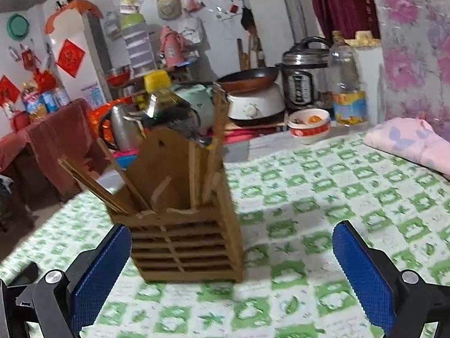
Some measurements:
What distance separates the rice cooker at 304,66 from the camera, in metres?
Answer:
0.825 metres
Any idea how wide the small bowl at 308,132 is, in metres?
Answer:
0.114 metres
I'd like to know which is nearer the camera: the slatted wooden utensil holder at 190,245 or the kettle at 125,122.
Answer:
The slatted wooden utensil holder
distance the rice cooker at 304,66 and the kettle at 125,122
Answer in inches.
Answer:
31.2 inches
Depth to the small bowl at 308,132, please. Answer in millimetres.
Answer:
625 millimetres
